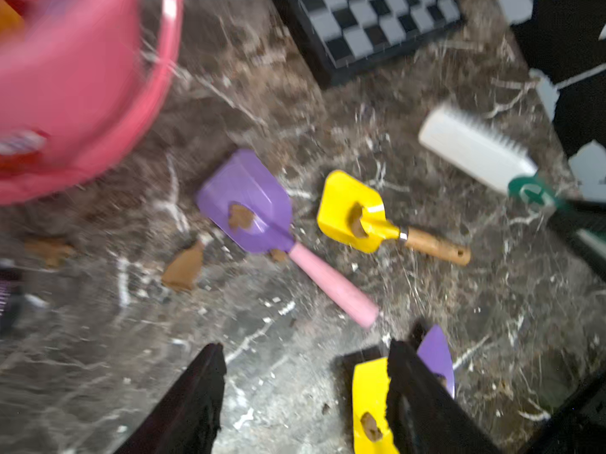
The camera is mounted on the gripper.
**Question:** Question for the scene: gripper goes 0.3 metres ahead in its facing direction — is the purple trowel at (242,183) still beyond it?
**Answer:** Nope

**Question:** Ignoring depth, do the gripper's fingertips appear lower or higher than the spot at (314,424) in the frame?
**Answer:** The gripper's fingertips are higher in the frame.

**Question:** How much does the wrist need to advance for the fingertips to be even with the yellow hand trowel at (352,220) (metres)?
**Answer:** Depth-wise, along the approach, the yellow hand trowel at (352,220) lies in front of the fingers by 0.204 metres.

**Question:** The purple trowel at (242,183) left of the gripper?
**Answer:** Yep

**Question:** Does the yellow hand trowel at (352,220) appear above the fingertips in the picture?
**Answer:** Yep.

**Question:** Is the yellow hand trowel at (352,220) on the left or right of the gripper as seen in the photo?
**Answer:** The side of the gripper that the yellow hand trowel at (352,220) is on is the right.

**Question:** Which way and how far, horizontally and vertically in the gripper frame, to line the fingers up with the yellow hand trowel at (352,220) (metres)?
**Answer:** The sideways and vertical offset from the gripper's axis to the yellow hand trowel at (352,220) is 0.056 metres right and 0.078 metres down.

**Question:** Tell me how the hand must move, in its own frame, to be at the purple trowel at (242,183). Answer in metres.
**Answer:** The TCP reaches the purple trowel at (242,183) after a tool-frame translation of 0.057 metres left, 0.030 metres down and 0.190 metres forward.

